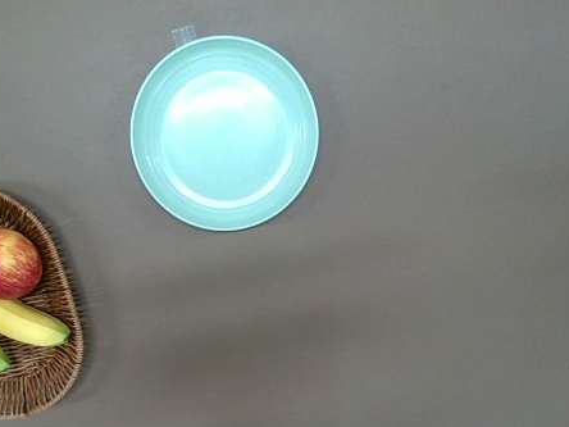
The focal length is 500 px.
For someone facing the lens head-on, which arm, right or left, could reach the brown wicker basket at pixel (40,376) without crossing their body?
right
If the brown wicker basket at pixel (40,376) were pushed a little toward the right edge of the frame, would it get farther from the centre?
no
